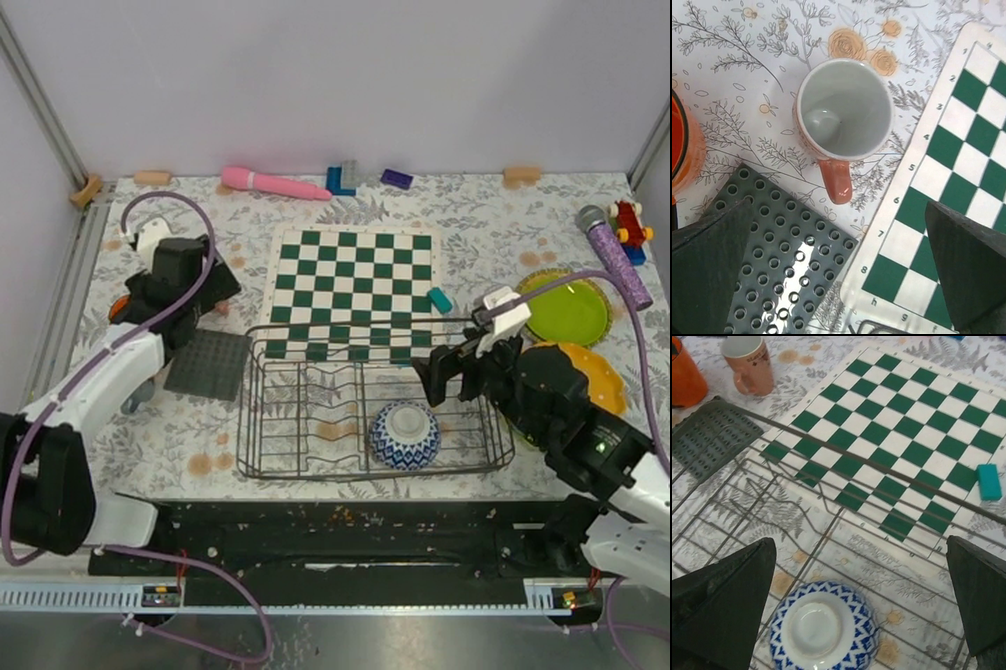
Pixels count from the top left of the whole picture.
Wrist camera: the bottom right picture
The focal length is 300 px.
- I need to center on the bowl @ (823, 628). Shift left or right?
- From what I can see, left.
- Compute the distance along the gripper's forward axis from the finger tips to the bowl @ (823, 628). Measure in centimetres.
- 0.7 cm.
